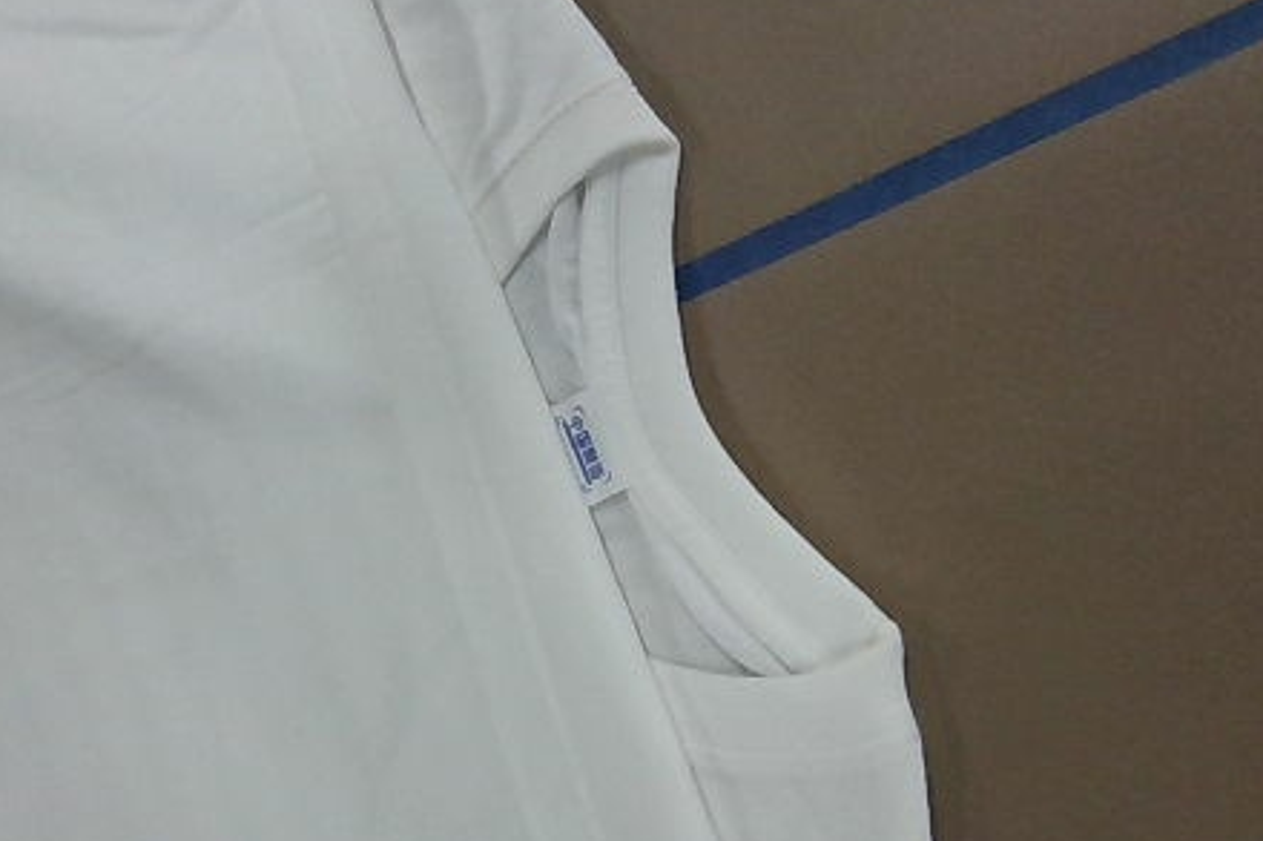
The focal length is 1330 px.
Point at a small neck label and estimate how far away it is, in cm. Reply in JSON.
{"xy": [581, 437], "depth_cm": 36.9}
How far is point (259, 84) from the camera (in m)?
0.418
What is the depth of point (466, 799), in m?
0.369
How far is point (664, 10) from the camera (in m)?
0.371
